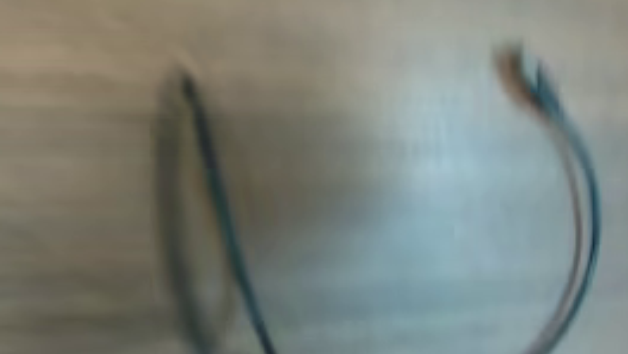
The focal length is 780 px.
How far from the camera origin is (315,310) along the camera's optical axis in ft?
0.95

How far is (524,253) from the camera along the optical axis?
13.51 inches

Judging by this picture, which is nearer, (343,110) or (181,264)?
(181,264)

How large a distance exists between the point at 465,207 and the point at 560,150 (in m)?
0.06

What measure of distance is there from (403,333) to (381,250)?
36 mm

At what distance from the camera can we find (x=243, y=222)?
270mm

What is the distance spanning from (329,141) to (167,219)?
0.07m

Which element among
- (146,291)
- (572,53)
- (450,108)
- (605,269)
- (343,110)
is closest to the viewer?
(146,291)

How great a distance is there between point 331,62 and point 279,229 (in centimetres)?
6.4

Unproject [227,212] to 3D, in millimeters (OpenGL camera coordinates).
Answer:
(-30, -12, -267)

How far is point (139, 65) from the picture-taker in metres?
0.25

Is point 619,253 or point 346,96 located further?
point 619,253

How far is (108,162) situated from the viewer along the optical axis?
24.4cm

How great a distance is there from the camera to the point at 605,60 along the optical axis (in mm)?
360

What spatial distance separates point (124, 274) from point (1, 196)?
0.05 metres

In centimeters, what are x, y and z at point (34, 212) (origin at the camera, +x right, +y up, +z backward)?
(-8.5, -1.1, -23.3)

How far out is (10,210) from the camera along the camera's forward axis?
0.23 meters

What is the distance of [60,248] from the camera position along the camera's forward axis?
0.24 m

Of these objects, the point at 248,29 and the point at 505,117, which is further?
the point at 505,117

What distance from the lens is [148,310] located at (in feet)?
0.84

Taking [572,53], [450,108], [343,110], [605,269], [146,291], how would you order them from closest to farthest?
[146,291] < [343,110] < [450,108] < [572,53] < [605,269]

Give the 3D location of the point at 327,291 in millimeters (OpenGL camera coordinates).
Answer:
(5, -42, -291)

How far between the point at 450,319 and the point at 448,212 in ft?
0.15
